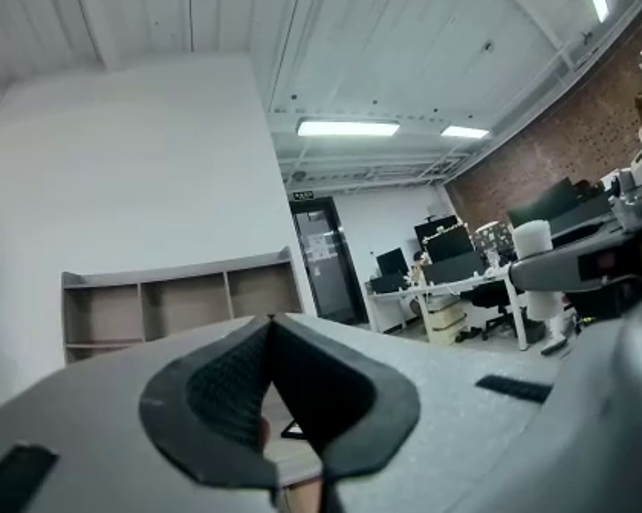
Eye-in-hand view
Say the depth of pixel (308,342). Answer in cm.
9.4 cm, roughly.

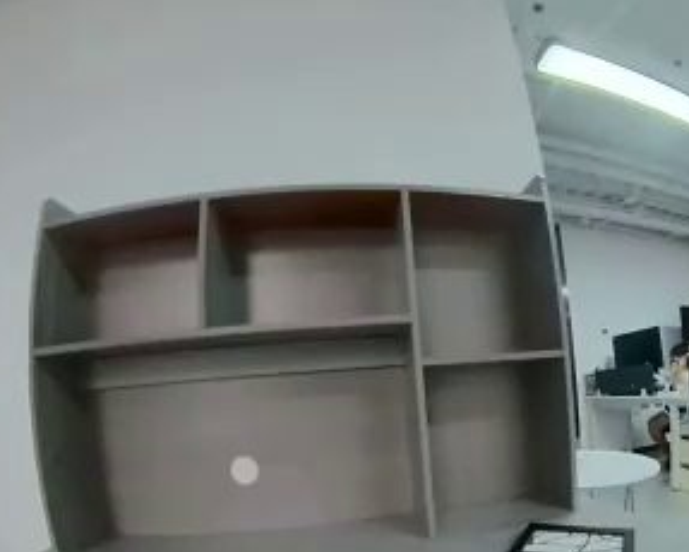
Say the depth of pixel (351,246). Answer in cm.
71.4 cm, roughly.

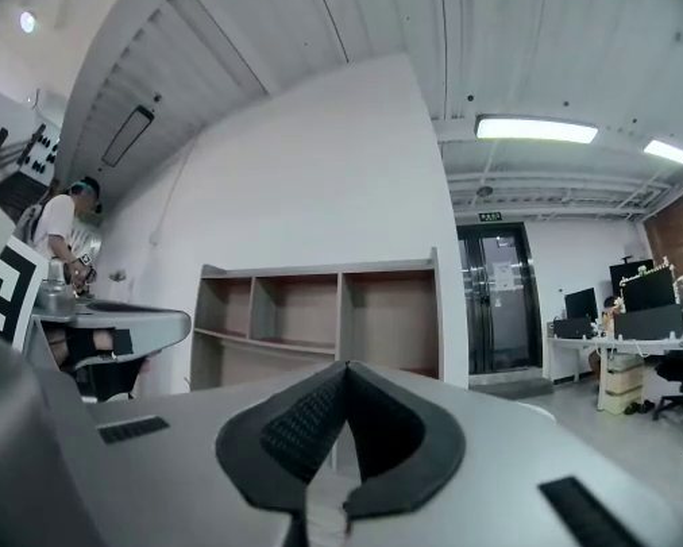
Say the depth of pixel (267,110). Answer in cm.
119.9 cm, roughly.

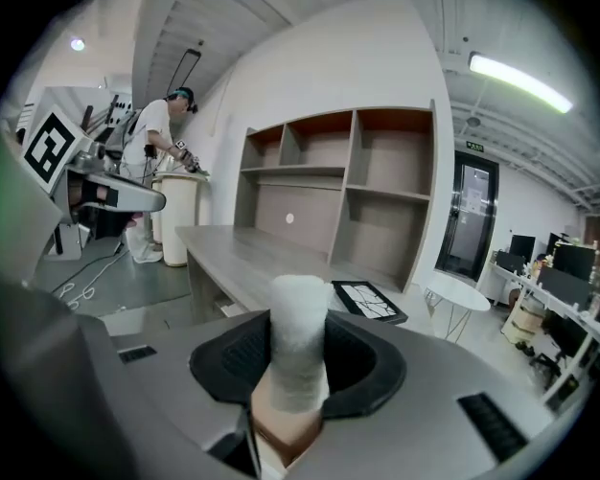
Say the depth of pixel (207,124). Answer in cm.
138.7 cm, roughly.

